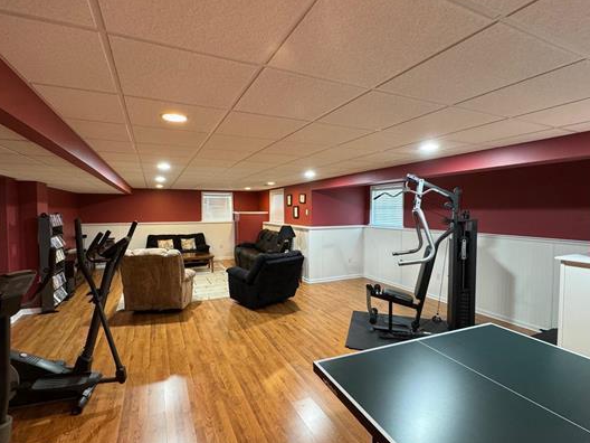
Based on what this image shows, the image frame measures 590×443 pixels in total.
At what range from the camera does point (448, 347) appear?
69.9 inches

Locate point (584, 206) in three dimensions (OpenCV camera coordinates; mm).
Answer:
(3191, -167, 3432)

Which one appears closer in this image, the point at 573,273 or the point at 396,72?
the point at 396,72

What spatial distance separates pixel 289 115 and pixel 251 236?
7.38 m

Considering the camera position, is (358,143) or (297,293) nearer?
(358,143)

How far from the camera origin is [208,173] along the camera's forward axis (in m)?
5.00

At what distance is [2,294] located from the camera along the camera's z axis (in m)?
1.11

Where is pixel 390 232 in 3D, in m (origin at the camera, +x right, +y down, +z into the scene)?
(1.84, 0.21, 5.81)

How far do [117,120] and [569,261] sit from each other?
374 centimetres

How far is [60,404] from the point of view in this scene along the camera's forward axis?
218cm

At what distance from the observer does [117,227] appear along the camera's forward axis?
24.6 ft

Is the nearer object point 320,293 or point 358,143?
point 358,143

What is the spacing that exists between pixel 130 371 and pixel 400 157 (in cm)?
372

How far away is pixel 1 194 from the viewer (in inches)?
139

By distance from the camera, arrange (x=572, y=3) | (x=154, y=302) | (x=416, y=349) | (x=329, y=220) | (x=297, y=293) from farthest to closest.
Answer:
(x=329, y=220) → (x=297, y=293) → (x=154, y=302) → (x=416, y=349) → (x=572, y=3)

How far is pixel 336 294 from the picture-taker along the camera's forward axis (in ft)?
17.3

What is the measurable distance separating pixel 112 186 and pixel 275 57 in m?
4.90

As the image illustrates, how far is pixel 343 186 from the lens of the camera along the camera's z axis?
5.40 meters

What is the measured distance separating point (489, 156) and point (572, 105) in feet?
4.56

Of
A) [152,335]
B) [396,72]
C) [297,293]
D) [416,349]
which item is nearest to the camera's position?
[396,72]

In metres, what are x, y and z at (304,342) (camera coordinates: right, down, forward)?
(0.09, 1.38, 3.32)

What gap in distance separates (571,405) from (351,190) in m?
5.50

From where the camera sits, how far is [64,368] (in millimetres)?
2310
